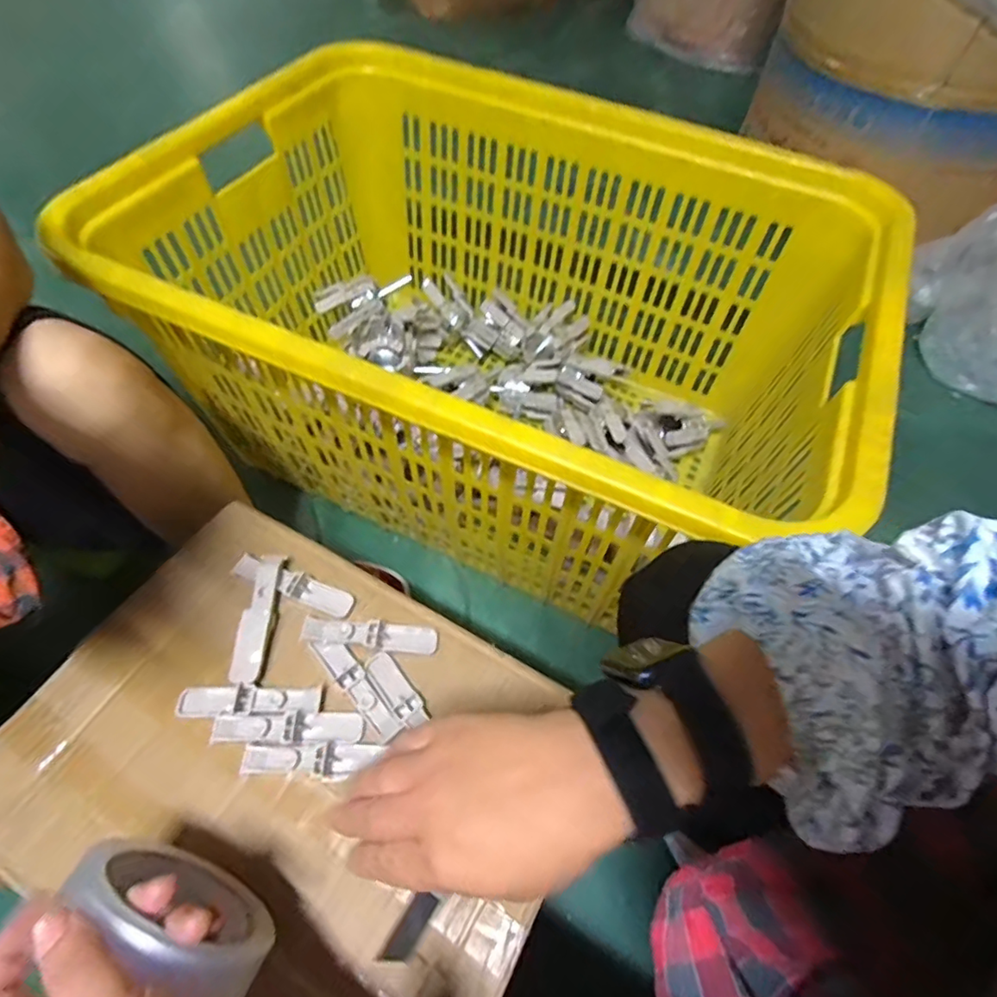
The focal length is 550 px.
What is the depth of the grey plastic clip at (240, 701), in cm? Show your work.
Edges: (176, 704), (322, 696)
Actual span ≈ 10.4 cm
Span in pixels = √((322 − 176)² + (704 − 696)²) = 146 px
Depth = focal length × actual span / span in pixels = 550 × 10.4 / 146 = 39.2 cm
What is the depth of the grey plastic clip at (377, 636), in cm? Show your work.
Edges: (303, 626), (438, 644)
Actual span ≈ 10.3 cm
Span in pixels = √((438 − 303)² + (644 − 626)²) = 136 px
Depth = focal length × actual span / span in pixels = 550 × 10.3 / 136 = 41.7 cm
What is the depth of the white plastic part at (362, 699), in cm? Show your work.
Edges: (320, 643), (393, 738)
Actual span ≈ 8.6 cm
Span in pixels = √((393 − 320)² + (738 − 643)²) = 120 px
Depth = focal length × actual span / span in pixels = 550 × 8.6 / 120 = 39.4 cm
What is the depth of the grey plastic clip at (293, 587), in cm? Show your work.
Edges: (238, 560), (351, 610)
Actual span ≈ 9.8 cm
Span in pixels = √((351 − 238)² + (610 − 560)²) = 124 px
Depth = focal length × actual span / span in pixels = 550 × 9.8 / 124 = 43.5 cm
